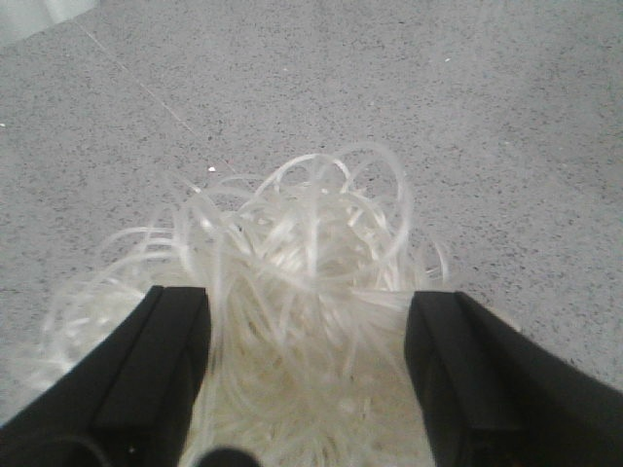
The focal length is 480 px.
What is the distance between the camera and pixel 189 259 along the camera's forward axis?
7.70 inches

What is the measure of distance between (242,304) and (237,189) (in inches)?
5.43

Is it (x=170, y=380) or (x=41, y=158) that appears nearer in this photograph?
(x=170, y=380)

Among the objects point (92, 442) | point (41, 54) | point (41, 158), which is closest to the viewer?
point (92, 442)

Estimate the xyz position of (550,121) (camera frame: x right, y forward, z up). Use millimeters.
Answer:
(161, 325, 61)

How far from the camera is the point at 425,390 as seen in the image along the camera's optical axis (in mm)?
98

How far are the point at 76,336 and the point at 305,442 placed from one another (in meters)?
0.112

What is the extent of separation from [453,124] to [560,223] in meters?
0.097

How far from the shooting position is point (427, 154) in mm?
312

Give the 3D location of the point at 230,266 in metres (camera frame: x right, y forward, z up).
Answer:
(-0.031, 0.178, -0.020)

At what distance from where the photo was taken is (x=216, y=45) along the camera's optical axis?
398 millimetres

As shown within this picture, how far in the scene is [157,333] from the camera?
0.304ft

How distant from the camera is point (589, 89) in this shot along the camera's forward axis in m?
0.343

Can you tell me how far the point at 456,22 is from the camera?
402mm

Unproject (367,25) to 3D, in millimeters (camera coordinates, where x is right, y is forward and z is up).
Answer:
(47, 405, 157)

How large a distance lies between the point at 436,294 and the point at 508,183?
0.686ft

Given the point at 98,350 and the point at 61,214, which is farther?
the point at 61,214

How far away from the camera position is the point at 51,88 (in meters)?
0.371

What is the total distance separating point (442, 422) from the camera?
0.289ft

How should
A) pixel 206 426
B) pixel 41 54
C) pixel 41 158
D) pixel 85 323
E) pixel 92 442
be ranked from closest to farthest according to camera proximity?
1. pixel 92 442
2. pixel 206 426
3. pixel 85 323
4. pixel 41 158
5. pixel 41 54

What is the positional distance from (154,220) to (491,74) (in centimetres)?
26.2

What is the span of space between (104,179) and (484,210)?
0.781 feet

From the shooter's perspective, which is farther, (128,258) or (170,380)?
(128,258)
